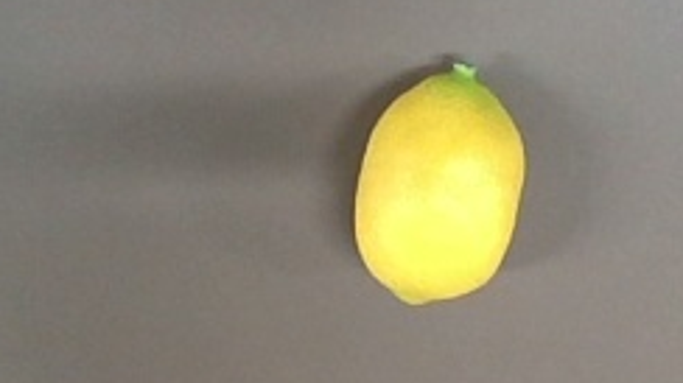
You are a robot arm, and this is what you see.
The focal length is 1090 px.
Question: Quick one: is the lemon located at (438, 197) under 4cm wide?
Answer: no

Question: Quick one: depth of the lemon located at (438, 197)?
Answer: The range from the camera to the lemon located at (438, 197) is 381mm.

